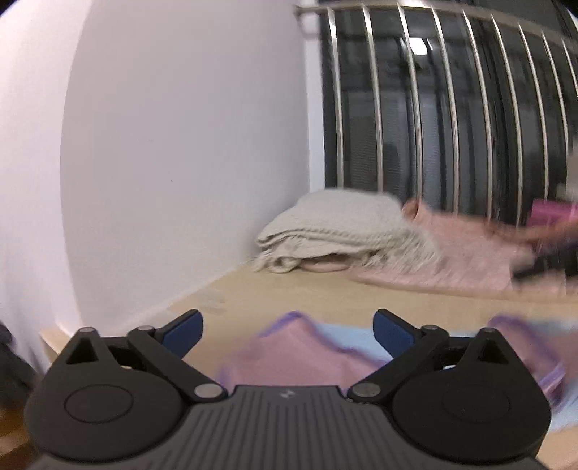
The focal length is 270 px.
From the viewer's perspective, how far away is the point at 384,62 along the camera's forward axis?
76.5cm

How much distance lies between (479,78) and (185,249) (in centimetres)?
104.8

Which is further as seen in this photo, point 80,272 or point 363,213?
point 363,213

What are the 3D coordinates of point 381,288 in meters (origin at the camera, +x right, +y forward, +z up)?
(0.128, 0.357, -0.058)

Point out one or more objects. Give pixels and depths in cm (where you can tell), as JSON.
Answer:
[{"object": "pink quilted cover", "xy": [470, 253], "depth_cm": 47.1}, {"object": "magenta box", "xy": [549, 213]}, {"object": "folded cream knitted blanket", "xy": [343, 231], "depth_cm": 47.1}]

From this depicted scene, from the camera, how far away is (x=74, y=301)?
214 millimetres

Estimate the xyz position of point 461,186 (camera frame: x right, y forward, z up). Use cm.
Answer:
(60.2, 78.7, 20.8)

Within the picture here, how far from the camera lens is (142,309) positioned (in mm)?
308

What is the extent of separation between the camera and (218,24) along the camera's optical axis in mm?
364

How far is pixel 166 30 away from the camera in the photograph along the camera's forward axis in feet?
0.864

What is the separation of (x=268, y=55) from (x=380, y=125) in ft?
1.400

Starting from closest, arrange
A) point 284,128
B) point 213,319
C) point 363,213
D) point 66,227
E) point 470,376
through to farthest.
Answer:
point 470,376 → point 66,227 → point 213,319 → point 363,213 → point 284,128

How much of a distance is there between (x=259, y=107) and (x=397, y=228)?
413mm

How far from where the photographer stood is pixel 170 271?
358 millimetres

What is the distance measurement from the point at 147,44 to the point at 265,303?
1.244 ft

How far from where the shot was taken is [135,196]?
0.288 meters

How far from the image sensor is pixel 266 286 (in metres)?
0.375

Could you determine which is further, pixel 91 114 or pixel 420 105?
pixel 420 105
